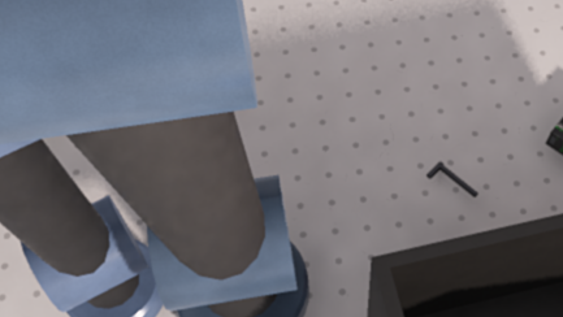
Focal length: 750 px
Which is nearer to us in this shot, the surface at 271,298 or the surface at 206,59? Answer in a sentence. The surface at 206,59 is in front.
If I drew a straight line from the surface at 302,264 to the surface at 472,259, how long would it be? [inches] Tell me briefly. 7.6 inches
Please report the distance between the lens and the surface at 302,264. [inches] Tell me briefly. Approximately 30.1 inches.
